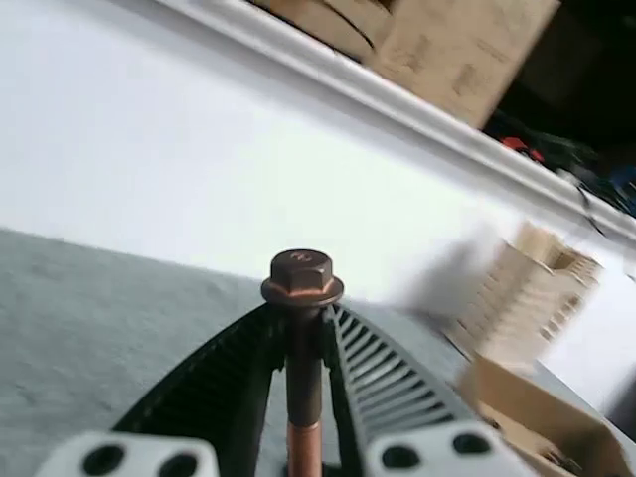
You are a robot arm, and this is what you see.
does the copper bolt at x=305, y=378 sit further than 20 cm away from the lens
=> no
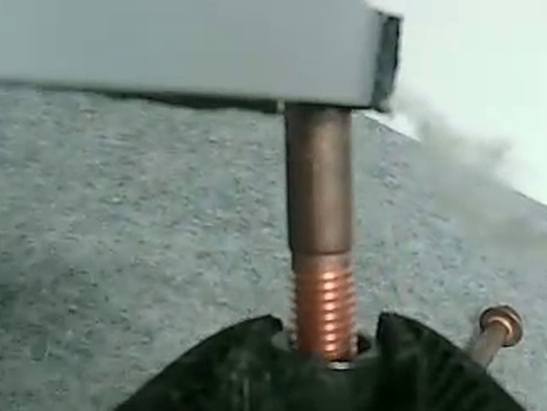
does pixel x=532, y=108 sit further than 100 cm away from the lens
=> no
